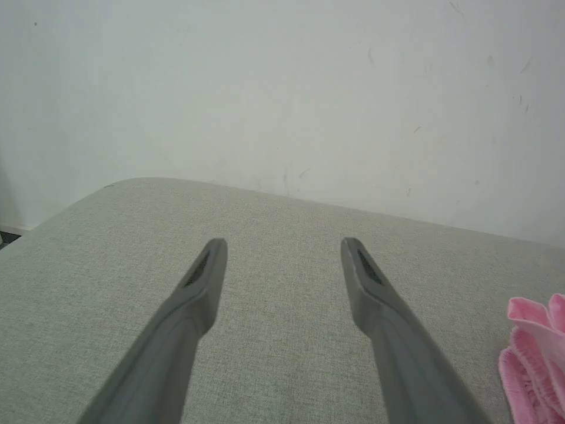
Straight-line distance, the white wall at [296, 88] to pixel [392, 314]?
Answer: Approx. 53.3 centimeters
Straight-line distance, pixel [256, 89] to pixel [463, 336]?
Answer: Approx. 50.1 centimeters
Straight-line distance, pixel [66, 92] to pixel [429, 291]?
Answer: Approx. 75.6 centimeters
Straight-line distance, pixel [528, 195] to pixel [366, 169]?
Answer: Approx. 33.7 centimeters
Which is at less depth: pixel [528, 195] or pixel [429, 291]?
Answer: Pixel [429, 291]
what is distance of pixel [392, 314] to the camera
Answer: Approx. 7.0 centimeters
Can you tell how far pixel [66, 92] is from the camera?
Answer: Approx. 60.8 centimeters
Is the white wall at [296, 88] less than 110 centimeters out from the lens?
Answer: Yes
